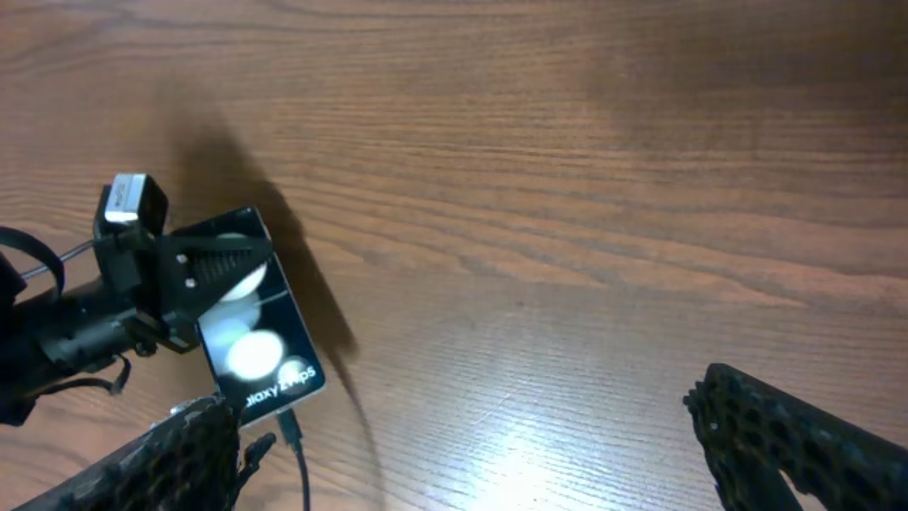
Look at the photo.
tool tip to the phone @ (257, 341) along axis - 21.5 cm
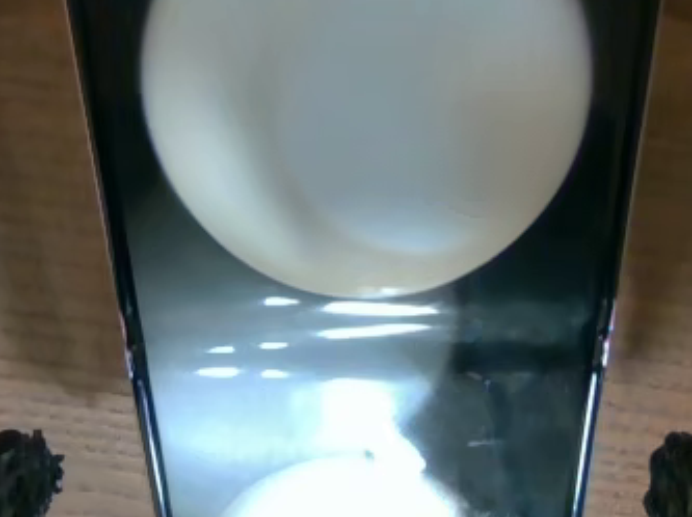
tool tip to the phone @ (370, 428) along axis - 1.4 cm
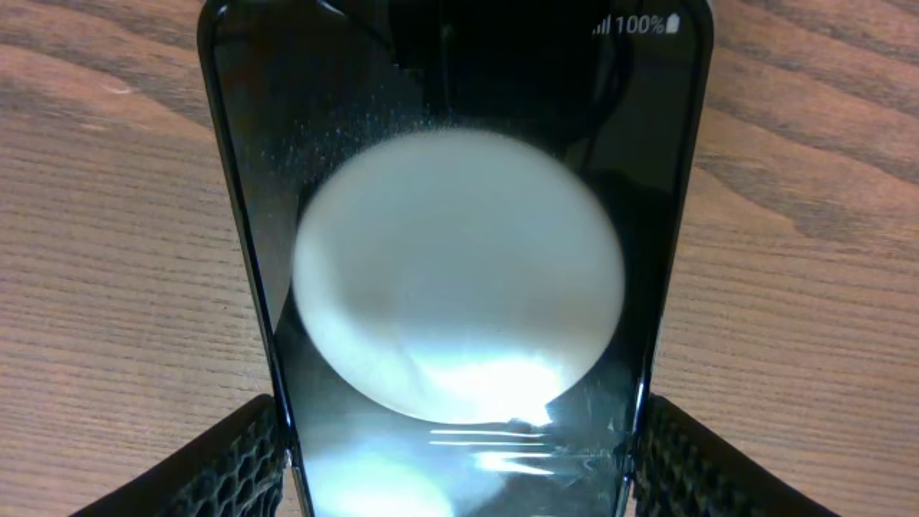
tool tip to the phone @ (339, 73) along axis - 0.8 cm
